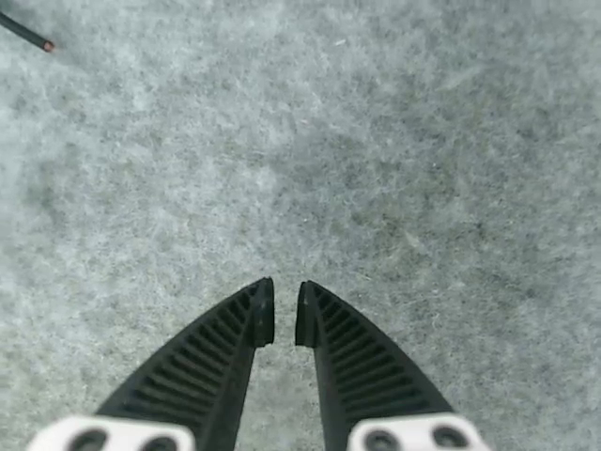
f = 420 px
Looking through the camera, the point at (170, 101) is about 0.14 meters away.
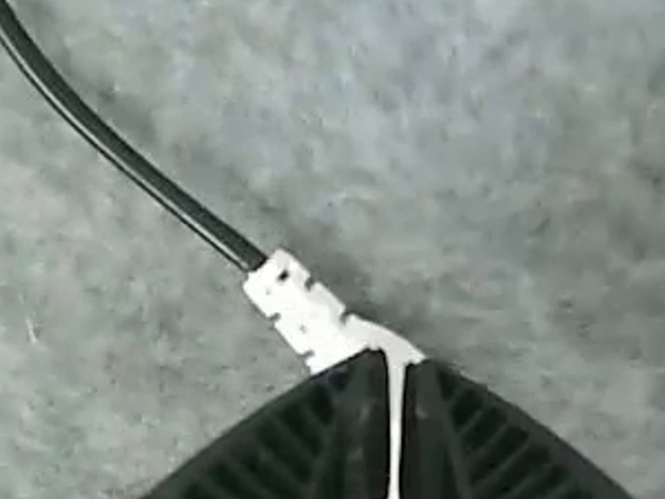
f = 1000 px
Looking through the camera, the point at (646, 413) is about 0.17 meters away.
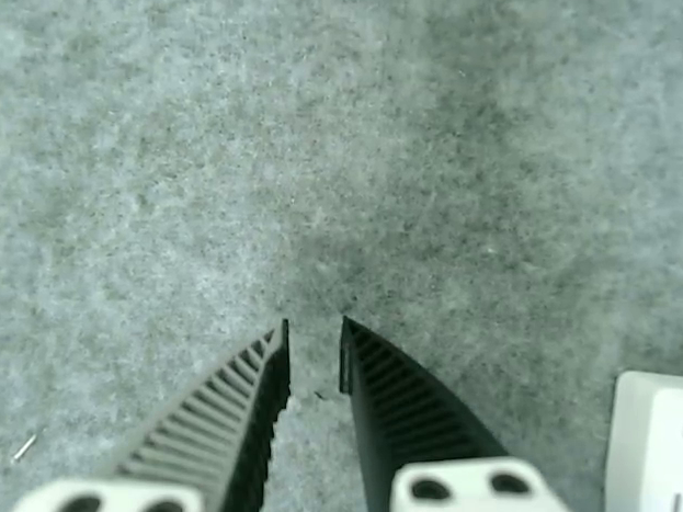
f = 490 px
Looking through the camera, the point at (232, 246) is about 0.15 meters away.
